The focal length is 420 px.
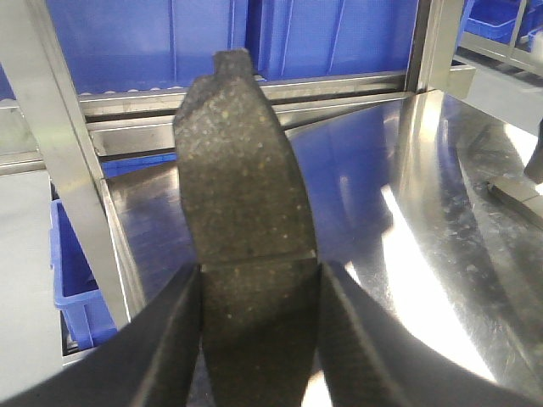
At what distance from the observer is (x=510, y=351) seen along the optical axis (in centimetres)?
35.0

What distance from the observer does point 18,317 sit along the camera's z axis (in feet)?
3.897

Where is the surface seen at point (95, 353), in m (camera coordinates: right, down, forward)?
(-0.028, 0.028, 0.071)

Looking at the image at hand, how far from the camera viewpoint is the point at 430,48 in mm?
724

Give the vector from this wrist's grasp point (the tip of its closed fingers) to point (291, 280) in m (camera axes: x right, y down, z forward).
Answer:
(0.008, -0.004, -0.005)

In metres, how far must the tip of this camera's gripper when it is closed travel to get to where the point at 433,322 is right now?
0.310

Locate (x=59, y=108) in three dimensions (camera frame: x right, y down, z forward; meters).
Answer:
(-0.246, -0.095, 0.515)

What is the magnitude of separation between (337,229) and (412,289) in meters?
0.107

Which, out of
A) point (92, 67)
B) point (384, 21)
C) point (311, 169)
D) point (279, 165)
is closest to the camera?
point (279, 165)

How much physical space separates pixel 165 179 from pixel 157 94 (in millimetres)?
134

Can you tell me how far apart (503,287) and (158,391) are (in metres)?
0.420

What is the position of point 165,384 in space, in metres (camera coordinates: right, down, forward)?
(-0.017, 0.035, 0.075)

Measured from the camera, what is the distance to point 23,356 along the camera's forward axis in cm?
109.0

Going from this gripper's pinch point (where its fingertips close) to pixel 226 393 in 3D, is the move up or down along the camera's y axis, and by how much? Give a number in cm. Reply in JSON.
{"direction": "down", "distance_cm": 3.1}

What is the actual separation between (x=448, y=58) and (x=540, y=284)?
47.6 cm

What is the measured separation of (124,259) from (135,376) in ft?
1.392

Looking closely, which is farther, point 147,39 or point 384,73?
point 384,73

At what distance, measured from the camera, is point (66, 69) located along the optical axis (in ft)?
1.639

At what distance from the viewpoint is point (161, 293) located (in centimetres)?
9.6

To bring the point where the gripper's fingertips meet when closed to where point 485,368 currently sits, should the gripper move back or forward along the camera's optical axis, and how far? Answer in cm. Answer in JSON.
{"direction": "forward", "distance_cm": 21.9}

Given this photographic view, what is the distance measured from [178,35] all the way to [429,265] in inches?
19.92

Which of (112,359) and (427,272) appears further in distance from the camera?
(427,272)

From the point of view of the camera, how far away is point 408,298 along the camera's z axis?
39.6 cm

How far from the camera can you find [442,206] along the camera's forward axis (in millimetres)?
504

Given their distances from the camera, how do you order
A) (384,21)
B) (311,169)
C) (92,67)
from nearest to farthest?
(311,169) → (92,67) → (384,21)

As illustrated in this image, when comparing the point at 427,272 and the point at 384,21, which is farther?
the point at 384,21

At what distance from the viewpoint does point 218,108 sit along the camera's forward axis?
0.378 ft
